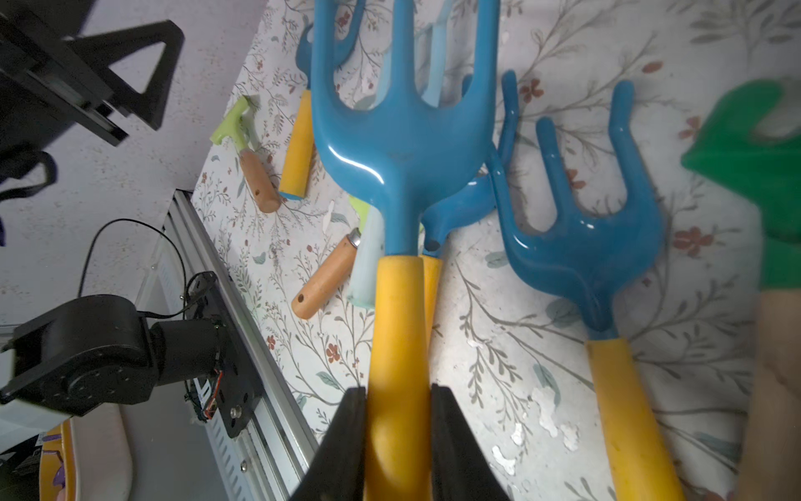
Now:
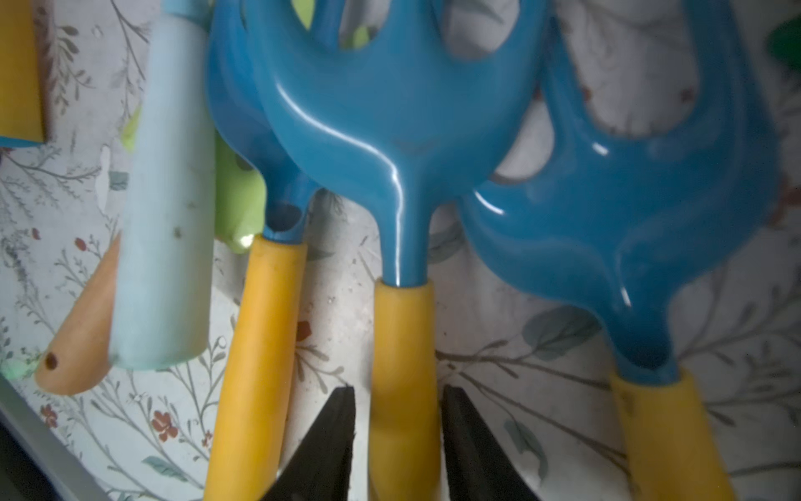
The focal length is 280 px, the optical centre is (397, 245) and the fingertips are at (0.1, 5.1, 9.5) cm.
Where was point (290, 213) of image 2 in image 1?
[434, 244]
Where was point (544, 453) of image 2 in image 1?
[558, 388]
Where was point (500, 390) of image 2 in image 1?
[531, 344]
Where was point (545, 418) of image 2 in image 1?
[559, 364]
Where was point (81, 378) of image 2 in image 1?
[309, 310]
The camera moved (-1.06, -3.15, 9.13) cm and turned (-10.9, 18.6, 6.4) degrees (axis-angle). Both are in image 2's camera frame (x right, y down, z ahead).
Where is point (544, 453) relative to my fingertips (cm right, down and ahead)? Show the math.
Match in image 1: (558, 388)
Lens distortion: small
Without the rotation = (558, 388) rotated by (10.9, -18.6, -6.4) degrees = (456, 303)
Disparity in y = 303 - 453 = -150 px
Pixels from centre = 303 - 245 = 58 px
Depth = (focal length * move down - pixels from centre * move ahead) / disparity = (280 * (-3.15) - 58 * 9.13) / (-150) = (-882 - 529.54) / (-150) = -1411.54 / (-150) = 9.4 cm
Right of the camera: about 5.0 cm
Down from the camera: about 6.5 cm
Offset = (right, down, depth) - fingertips = (5.0, 6.5, 9.4) - (0.1, 5.1, 9.5) = (4.9, 1.4, -0.1) cm
Between the fingers? maybe
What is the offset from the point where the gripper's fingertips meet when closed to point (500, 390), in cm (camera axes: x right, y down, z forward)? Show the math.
Match in image 1: (531, 344)
Lens distortion: small
Without the rotation = (531, 344) rotated by (10.9, -18.6, -6.4) degrees = (434, 272)
Disparity in y = 272 - 390 = -118 px
Pixels from centre = 272 - 245 = 27 px
Depth = (focal length * move down - pixels from centre * move ahead) / disparity = (280 * (-3.15) - 27 * 9.13) / (-118) = (-882 - 246.51) / (-118) = -1128.51 / (-118) = 9.6 cm
Right of the camera: about 3.6 cm
Down from the camera: about 4.6 cm
Offset = (right, down, depth) - fingertips = (3.6, 4.6, 9.6) - (0.1, 5.1, 9.5) = (3.5, -0.5, 0.1) cm
Between the fingers? maybe
